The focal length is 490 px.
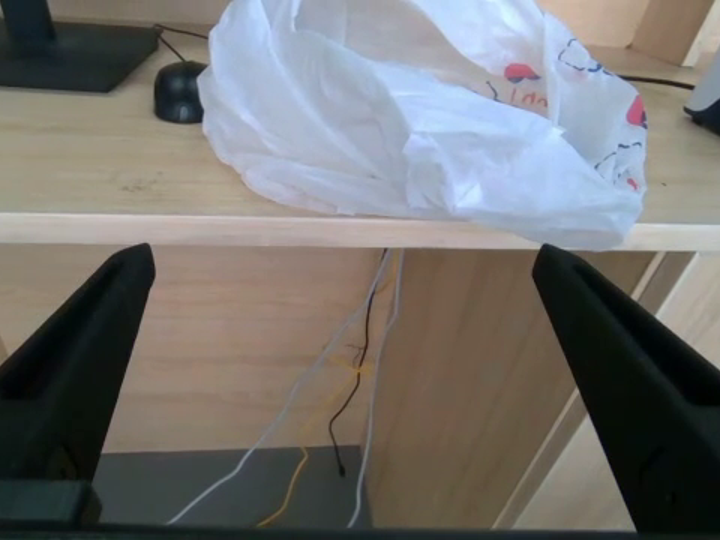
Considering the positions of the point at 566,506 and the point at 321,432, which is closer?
the point at 566,506

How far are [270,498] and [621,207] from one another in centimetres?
103.9

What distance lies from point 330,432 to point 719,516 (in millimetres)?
1099

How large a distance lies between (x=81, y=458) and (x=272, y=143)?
0.215 metres

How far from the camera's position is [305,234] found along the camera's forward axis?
26.7 centimetres

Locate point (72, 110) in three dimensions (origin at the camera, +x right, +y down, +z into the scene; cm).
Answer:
(-22.4, -12.5, 35.6)

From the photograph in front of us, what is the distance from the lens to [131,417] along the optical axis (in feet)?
3.364

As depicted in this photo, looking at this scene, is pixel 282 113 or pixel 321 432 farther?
pixel 321 432

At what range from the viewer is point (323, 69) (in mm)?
223

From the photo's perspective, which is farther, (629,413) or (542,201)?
(542,201)

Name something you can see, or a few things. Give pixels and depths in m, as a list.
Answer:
- white shopping bag (402, 104): 0.178 m
- black mouse (177, 92): 0.351 m

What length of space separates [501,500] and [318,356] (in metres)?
0.508

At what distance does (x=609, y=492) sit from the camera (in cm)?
49.4

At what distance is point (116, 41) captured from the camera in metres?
0.473

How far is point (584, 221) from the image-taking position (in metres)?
0.203

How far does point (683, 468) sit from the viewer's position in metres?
0.083

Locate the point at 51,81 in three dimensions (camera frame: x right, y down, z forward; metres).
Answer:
(-0.260, -0.159, 0.383)

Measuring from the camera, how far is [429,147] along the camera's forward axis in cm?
17.5
